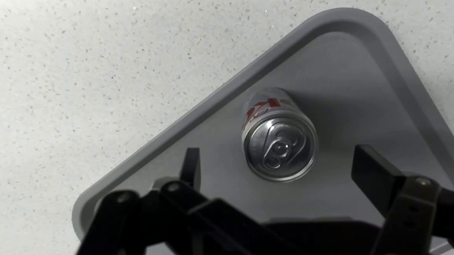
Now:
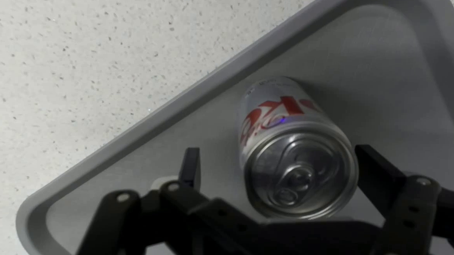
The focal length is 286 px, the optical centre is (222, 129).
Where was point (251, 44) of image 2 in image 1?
[248, 65]
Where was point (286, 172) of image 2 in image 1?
[271, 144]
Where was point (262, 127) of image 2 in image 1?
[254, 117]
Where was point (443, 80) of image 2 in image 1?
[395, 83]
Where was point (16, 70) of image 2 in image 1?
[77, 94]
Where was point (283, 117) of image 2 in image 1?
[267, 109]
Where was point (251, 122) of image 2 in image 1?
[248, 116]
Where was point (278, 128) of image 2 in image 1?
[263, 116]
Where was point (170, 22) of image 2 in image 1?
[188, 53]
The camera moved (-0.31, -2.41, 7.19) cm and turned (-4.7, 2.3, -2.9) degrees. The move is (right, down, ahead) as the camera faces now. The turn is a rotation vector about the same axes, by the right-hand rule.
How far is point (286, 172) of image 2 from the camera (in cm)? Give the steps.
In image 1: (271, 144)
Lens distortion: small
Corrected for the turn = (271, 144) rotated by (4.7, -2.3, 2.9) degrees = (259, 123)
Shift in y = 123 − 172 = -49 px
Pixels from centre = 123 − 129 = -6 px
Depth = (focal length × move down − pixels from centre × move ahead) / shift = (286 × (-2.41) − (-6) × 7.19) / (-49) = (-689.26 − (-43.14)) / (-49) = -646.12 / (-49) = 13.2 cm
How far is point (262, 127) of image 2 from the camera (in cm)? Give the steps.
In image 1: (254, 117)
Lens distortion: small
Corrected for the turn = (254, 117) rotated by (4.7, -2.3, 2.9) degrees = (244, 95)
Shift in y = 95 − 127 = -32 px
Pixels from centre = 95 − 129 = -34 px
Depth = (focal length × move down − pixels from centre × move ahead) / shift = (286 × (-2.41) − (-34) × 7.19) / (-32) = (-689.26 − (-244.46)) / (-32) = -444.8 / (-32) = 13.9 cm
